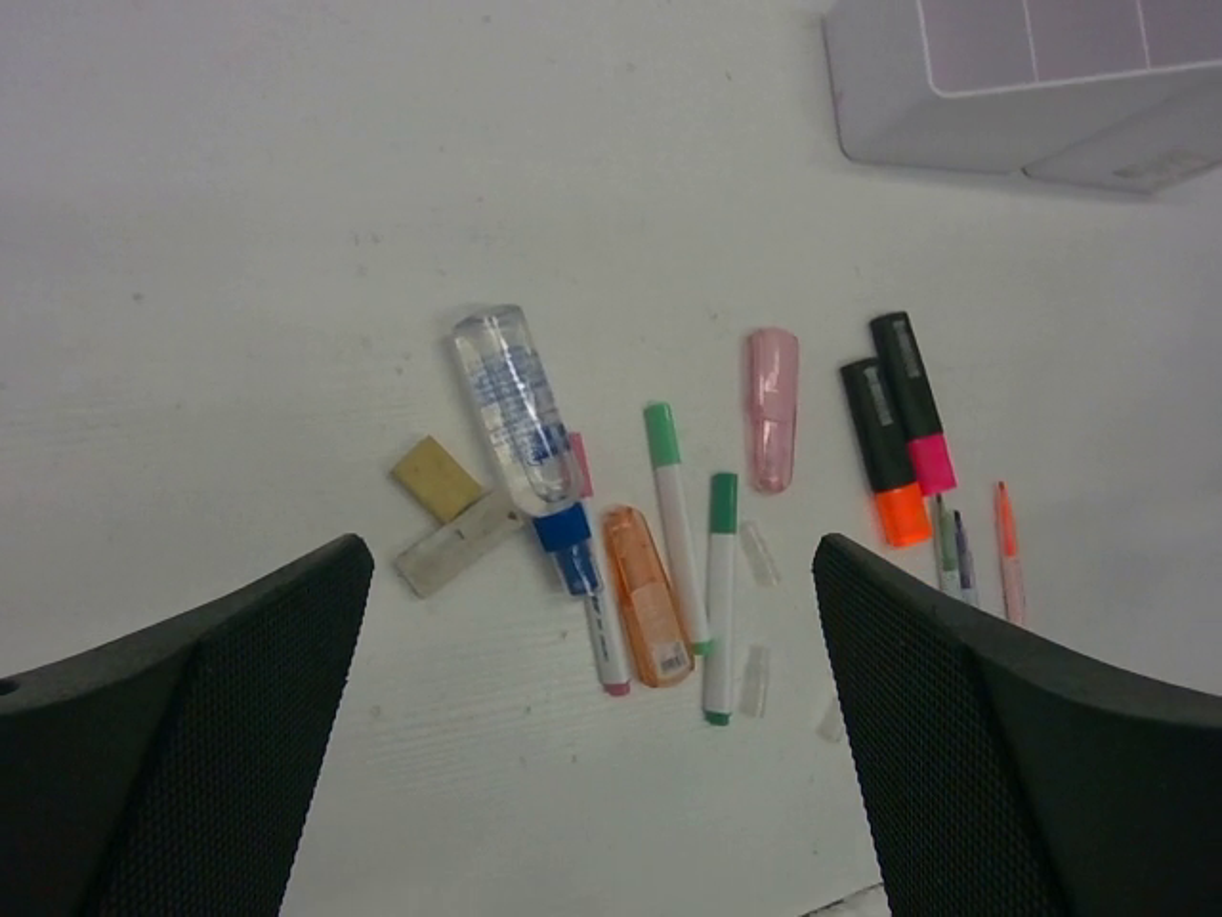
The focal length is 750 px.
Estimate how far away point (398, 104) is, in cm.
33.3
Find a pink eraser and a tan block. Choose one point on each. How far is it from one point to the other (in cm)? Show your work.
Pink eraser: pixel (770, 430), depth ≈ 38.0 cm
Tan block: pixel (438, 476), depth ≈ 31.3 cm
Offset across the image ≈ 15.4 cm
Depth offset = 38.0 − 31.3 = 6.7 cm
Total distance = √(offset across the image² + depth offset²) = √(15.4² + 6.7²) = 16.8 cm
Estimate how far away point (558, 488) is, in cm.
32.0
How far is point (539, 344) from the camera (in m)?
0.348
